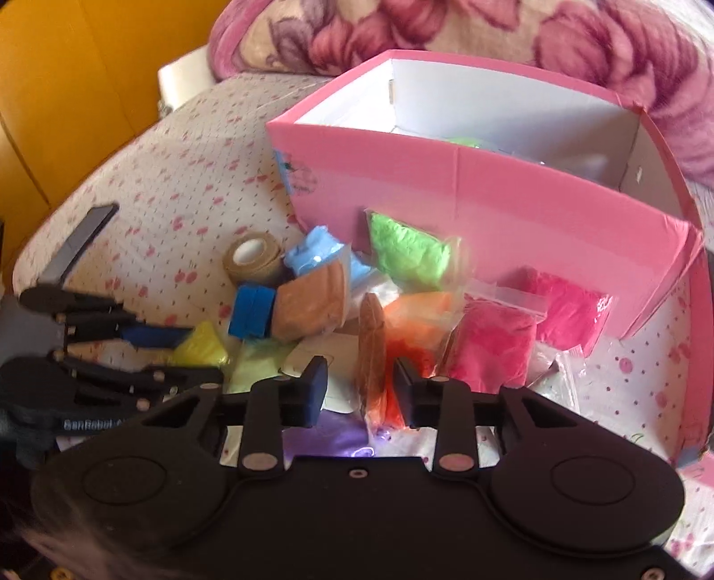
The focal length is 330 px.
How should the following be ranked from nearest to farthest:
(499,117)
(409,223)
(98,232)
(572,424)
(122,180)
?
(572,424), (409,223), (499,117), (98,232), (122,180)

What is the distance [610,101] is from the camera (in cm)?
20.9

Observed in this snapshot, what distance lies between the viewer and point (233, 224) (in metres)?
0.31

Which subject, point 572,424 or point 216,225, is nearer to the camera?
point 572,424

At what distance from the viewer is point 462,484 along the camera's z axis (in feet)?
0.17

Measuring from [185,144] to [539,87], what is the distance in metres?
0.54

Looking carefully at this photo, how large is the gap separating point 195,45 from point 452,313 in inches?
54.93

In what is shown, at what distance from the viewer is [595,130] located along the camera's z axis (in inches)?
9.52

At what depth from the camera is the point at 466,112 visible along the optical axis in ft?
1.02

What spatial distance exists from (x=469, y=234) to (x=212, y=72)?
0.95 m

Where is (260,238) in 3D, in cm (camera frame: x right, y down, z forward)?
(-7.7, -3.9, 25.1)

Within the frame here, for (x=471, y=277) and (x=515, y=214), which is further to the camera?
(x=471, y=277)

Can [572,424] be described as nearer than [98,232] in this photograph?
Yes

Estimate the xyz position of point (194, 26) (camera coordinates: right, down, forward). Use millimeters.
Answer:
(-639, -1020, 866)

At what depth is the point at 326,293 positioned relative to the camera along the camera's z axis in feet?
0.63

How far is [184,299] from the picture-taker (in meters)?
0.26

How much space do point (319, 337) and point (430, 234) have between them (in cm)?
9.3

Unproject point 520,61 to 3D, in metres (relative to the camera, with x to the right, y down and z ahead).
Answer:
(0.211, -0.297, 0.320)

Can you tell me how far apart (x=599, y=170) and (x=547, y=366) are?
260 millimetres

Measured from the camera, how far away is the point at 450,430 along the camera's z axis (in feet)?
0.22

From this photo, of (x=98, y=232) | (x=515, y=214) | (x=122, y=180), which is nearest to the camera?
(x=515, y=214)

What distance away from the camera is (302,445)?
0.16m

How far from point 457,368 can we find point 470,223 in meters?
0.08
